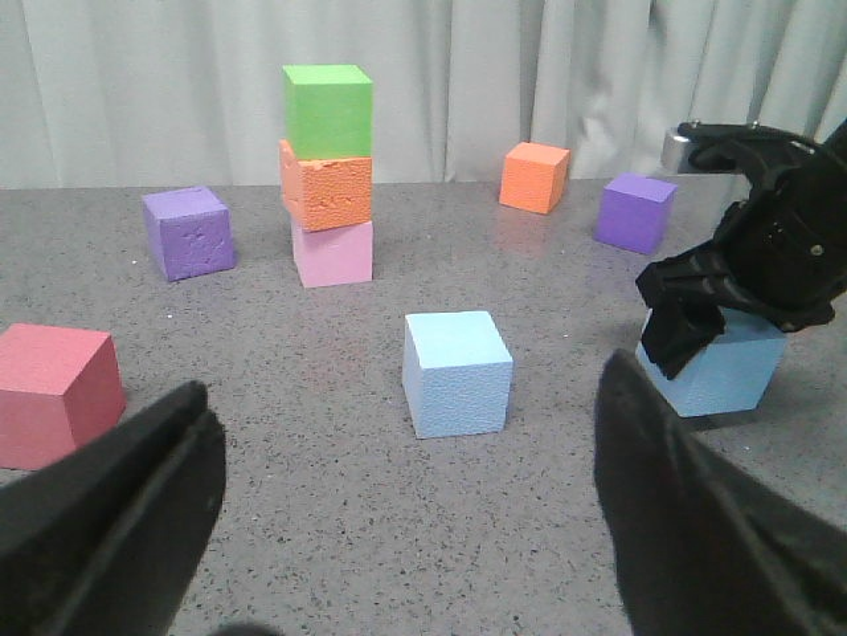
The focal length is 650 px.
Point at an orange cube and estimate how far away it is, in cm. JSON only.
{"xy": [534, 166], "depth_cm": 72.4}
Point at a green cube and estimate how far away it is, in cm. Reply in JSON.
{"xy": [327, 96], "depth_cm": 49.4}
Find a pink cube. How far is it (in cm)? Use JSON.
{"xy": [331, 257], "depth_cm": 56.8}
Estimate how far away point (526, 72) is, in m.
0.773
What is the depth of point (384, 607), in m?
0.322
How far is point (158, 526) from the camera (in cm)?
8.5
